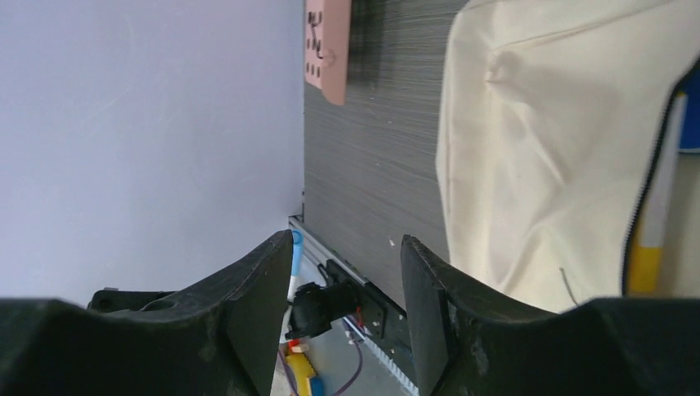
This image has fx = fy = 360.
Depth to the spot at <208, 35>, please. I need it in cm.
Approximately 68.3 centimetres.
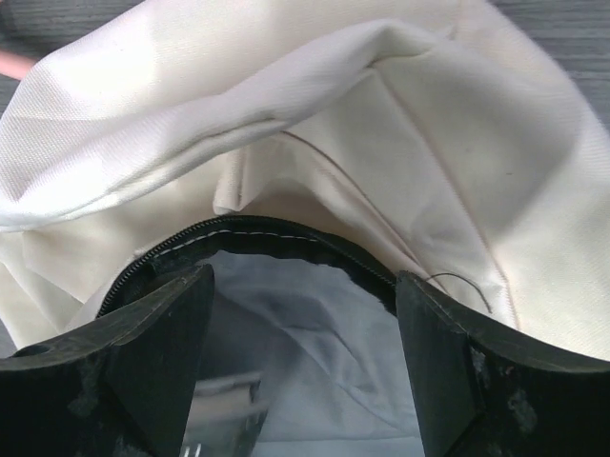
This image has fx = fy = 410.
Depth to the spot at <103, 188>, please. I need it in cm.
Approximately 13.6 centimetres.
